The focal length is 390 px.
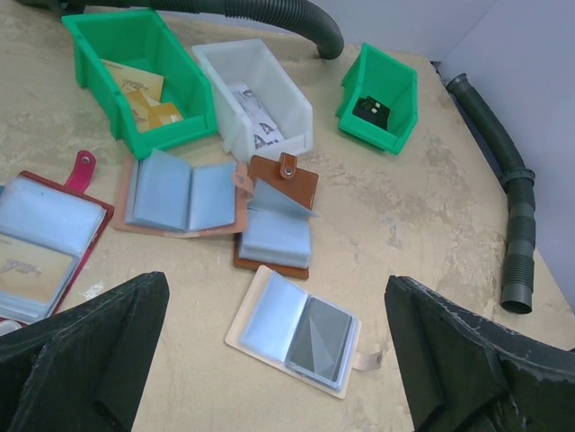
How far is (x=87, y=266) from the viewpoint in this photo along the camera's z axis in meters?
0.418

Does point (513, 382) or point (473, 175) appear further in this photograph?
point (473, 175)

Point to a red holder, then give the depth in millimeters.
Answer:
[25,243], 392 millimeters

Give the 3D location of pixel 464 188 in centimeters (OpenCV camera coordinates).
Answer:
(34.7, -5.3, 74.8)

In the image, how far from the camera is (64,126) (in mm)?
483

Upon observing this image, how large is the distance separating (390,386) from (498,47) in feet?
2.526

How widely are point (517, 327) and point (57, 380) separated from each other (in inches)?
28.09

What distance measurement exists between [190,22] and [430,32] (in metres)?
0.546

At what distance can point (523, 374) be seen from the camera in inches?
2.40

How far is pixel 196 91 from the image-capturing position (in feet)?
1.711

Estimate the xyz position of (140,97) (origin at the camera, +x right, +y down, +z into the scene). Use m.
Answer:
(-0.203, -0.163, 0.537)

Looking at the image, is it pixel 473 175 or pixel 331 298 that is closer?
pixel 331 298

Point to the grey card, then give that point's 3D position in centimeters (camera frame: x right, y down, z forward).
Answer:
(320, 331), at (4.0, 14.0, 46.9)

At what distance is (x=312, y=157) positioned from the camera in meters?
0.626

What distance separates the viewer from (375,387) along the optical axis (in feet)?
1.586

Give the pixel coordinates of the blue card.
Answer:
(274,315)

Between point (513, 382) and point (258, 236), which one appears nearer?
point (513, 382)

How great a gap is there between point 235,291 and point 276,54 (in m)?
0.457

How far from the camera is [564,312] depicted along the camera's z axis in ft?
2.289

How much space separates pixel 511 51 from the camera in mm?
822
